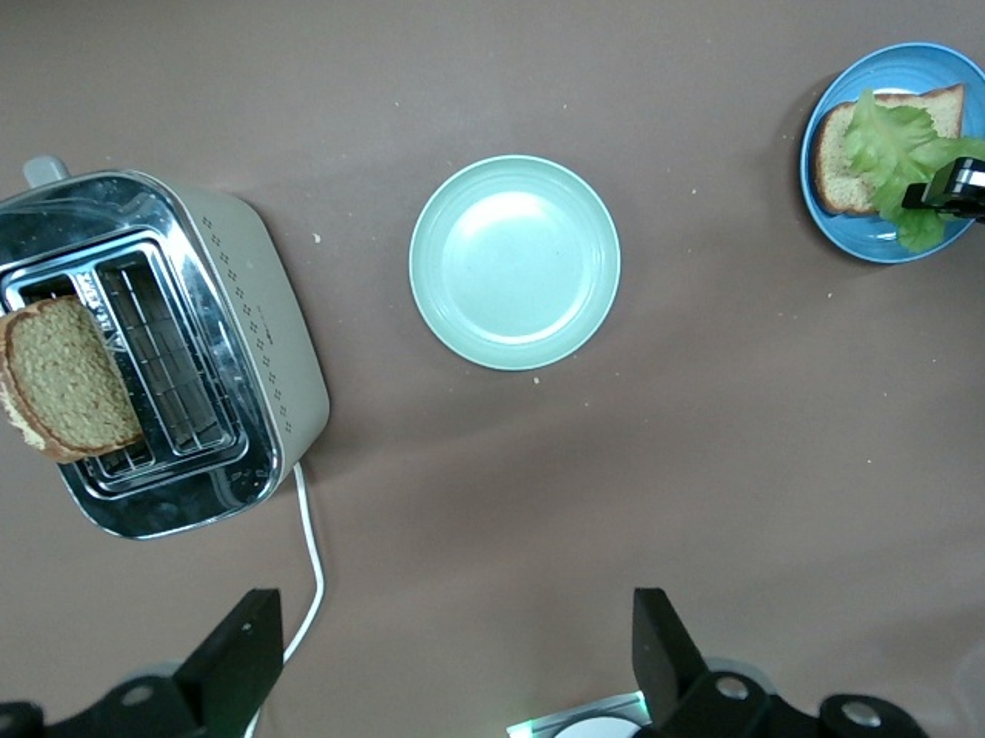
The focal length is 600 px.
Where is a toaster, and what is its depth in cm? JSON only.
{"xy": [176, 269], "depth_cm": 39.1}
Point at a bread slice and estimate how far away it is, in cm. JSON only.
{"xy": [63, 391], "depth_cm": 38.0}
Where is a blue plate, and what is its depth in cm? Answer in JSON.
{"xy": [908, 68], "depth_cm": 56.0}
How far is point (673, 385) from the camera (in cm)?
61.6
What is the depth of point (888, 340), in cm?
61.9
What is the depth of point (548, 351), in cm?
58.6
